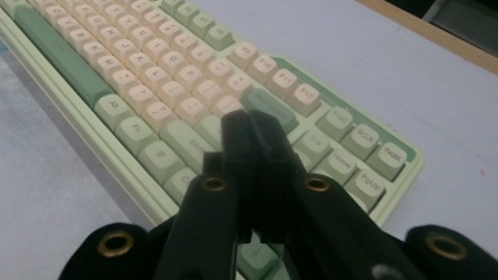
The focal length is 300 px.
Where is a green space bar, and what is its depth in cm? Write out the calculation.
Position in the image: (90, 86)
Opposite edges: (52, 63), (69, 46)
Span in pixels = √((69 − 52)² + (63 − 46)²) = 24 px
Actual span ≈ 1.6 cm
Distance from the camera = focal length × actual span / span in pixels = 300 × 1.6 / 24 = 20.0 cm
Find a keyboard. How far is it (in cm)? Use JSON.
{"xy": [143, 69], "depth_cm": 21.2}
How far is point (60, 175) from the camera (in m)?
0.182
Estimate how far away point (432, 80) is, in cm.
30.9
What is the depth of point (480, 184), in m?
0.231
